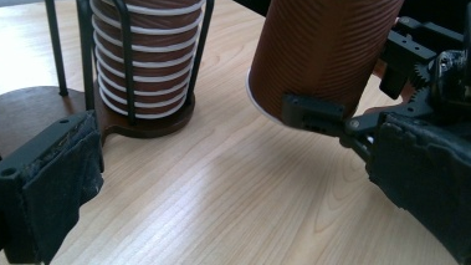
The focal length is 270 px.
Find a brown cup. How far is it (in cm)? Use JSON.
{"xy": [332, 13], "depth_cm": 14.3}
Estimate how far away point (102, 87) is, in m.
0.244
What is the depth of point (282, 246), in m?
0.203
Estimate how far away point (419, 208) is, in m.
0.073
